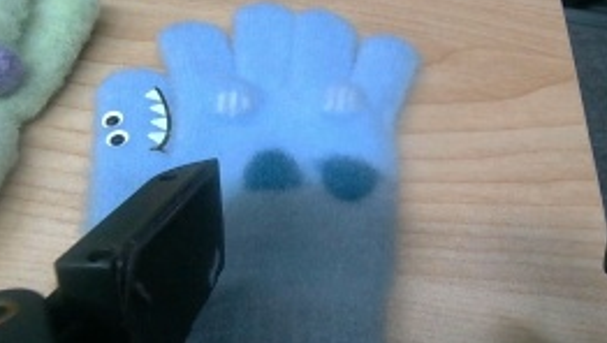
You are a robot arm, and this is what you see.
- Depth reading at the surface at (547, 311)?
(a) 2.2 inches (b) 4.4 inches
- b
- Which of the surface at (22, 100) or the surface at (195, 244) is the shorter distance from the camera?
(a) the surface at (22, 100) (b) the surface at (195, 244)
- b
- how about the surface at (334, 133), is it farther than 3 inches from the camera
(a) Yes (b) No
- a
- Work out how far the surface at (1, 181) is from the camera's viewpoint.
(a) 2.7 inches (b) 9.8 inches (c) 5.2 inches
- c
